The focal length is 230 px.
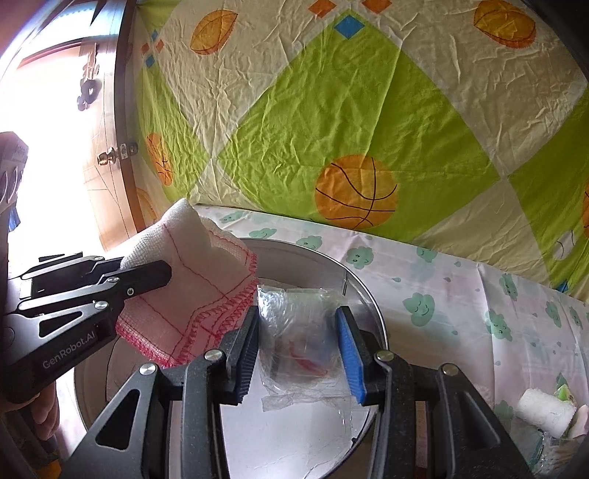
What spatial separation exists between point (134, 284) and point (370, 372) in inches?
5.19

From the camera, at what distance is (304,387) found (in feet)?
0.34

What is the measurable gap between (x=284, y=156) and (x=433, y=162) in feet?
0.83

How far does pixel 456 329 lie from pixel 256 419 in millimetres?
238

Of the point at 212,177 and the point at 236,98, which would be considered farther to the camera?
the point at 212,177

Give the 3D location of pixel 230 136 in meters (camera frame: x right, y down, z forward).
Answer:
(-0.134, -0.238, 0.400)

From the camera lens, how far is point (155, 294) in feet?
0.43

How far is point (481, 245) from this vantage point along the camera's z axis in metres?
0.31

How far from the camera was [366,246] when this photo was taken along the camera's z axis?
37.7 centimetres

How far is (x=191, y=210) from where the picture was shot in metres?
0.15

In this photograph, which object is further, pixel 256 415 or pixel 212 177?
pixel 212 177

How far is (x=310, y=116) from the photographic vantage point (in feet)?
1.04

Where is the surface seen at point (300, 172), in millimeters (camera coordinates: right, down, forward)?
(7, -144, 382)

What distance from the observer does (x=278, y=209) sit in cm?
46.0

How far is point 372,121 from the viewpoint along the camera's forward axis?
0.920ft

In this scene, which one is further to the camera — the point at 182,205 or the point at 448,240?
the point at 448,240

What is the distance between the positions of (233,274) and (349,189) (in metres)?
0.27
